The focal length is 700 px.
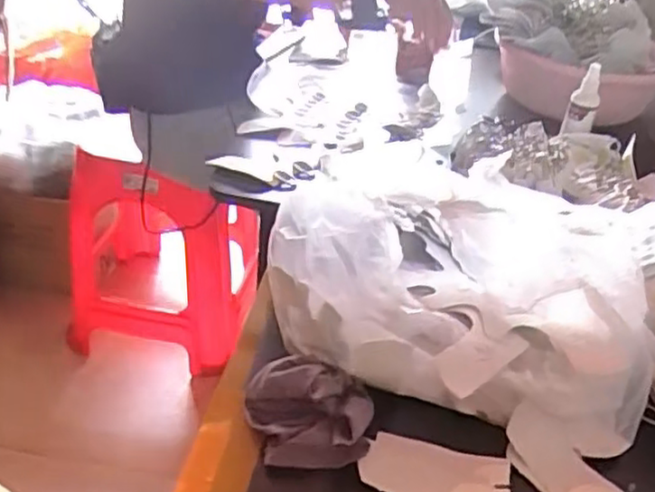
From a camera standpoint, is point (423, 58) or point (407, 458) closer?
point (407, 458)

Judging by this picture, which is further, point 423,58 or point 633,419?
point 423,58

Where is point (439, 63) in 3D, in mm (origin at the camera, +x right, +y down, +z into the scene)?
(188, -305, 1161)

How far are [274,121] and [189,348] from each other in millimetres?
708

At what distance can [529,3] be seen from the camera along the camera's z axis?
41.52 inches

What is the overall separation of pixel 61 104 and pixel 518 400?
1390mm

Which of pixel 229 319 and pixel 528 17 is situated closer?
pixel 528 17

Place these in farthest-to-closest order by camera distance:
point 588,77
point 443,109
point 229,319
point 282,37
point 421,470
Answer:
point 229,319 → point 282,37 → point 443,109 → point 588,77 → point 421,470

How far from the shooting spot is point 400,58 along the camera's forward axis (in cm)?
115.0

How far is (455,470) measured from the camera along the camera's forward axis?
19.34 inches

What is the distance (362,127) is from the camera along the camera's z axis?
100.4 cm

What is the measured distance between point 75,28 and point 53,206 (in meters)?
0.898

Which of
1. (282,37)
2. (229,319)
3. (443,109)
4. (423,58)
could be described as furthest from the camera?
(229,319)

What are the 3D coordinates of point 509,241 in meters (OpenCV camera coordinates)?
(0.155, -0.003, 0.589)

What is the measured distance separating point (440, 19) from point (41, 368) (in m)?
1.178

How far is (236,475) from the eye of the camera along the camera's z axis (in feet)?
1.580

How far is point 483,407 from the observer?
0.526 metres

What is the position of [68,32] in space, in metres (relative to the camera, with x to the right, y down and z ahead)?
(-0.789, -0.652, 2.165)

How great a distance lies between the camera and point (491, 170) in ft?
2.094

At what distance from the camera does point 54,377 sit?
5.340 ft

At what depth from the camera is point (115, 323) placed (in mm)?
1452

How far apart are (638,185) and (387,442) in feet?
1.780

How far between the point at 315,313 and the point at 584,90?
590 mm
